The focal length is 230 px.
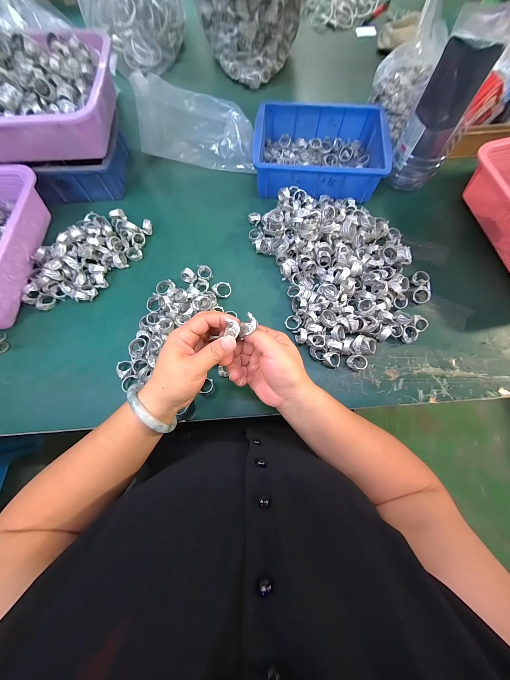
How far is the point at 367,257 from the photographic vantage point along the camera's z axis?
40.2cm

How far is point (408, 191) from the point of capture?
0.472 metres

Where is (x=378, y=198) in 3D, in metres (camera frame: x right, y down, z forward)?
(0.249, -0.286, 0.470)

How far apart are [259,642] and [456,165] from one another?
0.760 m

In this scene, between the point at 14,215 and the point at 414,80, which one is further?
the point at 414,80

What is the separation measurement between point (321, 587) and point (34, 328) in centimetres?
51.4

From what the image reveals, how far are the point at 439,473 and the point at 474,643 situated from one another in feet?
3.657

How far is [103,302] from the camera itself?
41.0 cm

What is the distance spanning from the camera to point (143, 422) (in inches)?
9.39

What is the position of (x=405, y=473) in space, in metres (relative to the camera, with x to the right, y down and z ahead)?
(0.178, 0.157, 0.275)

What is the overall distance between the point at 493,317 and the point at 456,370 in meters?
0.122

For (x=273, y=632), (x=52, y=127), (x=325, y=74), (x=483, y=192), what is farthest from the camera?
(x=325, y=74)

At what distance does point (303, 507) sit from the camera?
0.640 ft

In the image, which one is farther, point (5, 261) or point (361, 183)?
point (361, 183)

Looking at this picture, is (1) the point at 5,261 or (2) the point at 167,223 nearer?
(1) the point at 5,261

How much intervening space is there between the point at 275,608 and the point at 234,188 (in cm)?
60.1

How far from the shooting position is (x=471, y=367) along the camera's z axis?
369 millimetres

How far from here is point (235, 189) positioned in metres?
0.490

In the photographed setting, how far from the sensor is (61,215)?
46.6 centimetres

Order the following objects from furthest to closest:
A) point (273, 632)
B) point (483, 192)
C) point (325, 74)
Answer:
point (325, 74)
point (483, 192)
point (273, 632)

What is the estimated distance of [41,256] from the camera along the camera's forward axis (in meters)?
0.399

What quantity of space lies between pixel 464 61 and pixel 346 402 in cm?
52.9

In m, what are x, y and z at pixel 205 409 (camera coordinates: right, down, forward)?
(-0.076, 0.106, 0.353)
